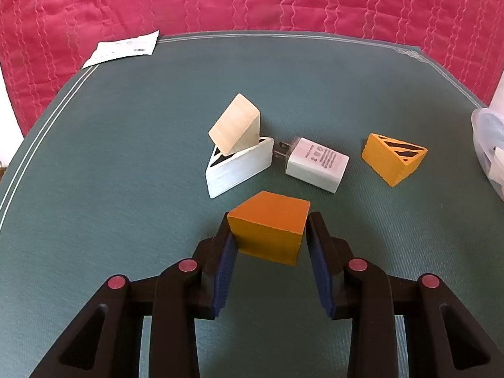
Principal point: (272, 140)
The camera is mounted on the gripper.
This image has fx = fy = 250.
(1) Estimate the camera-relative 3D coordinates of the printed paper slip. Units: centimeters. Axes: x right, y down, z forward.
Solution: (-27.3, -18.0, 35.7)
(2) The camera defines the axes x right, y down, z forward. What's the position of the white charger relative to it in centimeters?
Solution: (3.1, 0.7, 17.9)
